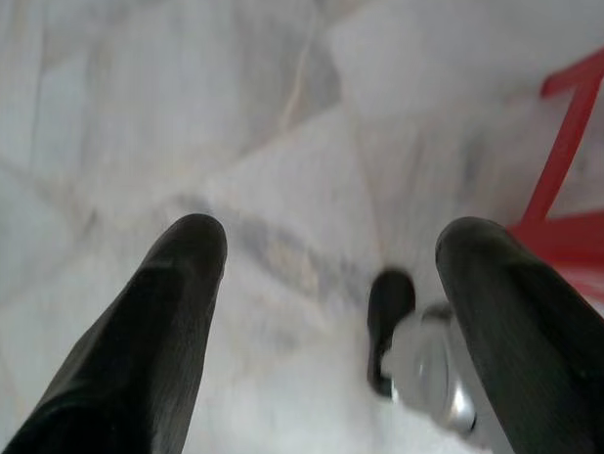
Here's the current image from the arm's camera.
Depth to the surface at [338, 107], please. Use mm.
Maybe 655 millimeters.

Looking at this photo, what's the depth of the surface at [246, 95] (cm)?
67.5 centimeters, roughly.

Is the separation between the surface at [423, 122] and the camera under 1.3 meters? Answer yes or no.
Yes

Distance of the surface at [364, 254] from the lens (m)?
It's roughly 0.635 meters from the lens.

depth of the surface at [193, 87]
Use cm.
That's 68.9 centimeters.

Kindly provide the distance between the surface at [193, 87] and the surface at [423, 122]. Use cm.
About 39.7 centimeters apart.

